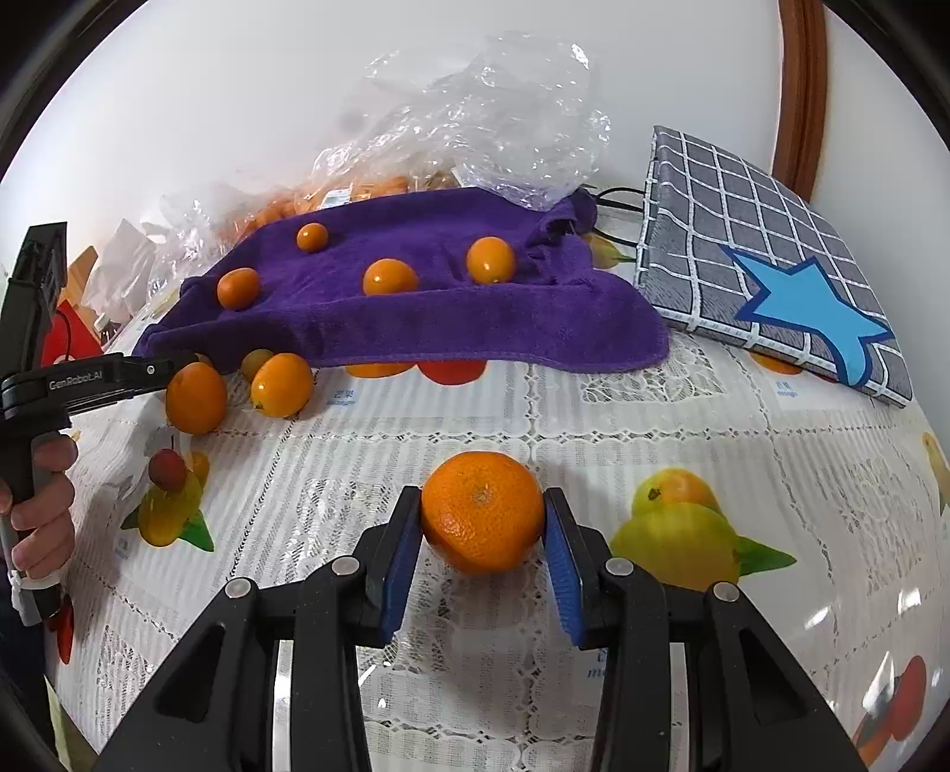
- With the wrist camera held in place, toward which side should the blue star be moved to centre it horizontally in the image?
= left
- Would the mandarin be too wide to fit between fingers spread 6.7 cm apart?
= No.
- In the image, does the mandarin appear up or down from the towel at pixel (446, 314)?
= down
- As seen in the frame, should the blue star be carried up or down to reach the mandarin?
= down
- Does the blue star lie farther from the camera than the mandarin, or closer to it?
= farther
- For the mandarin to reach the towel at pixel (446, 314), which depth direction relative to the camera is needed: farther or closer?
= farther
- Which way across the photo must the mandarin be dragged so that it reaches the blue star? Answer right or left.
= right
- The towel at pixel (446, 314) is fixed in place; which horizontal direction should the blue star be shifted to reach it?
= left
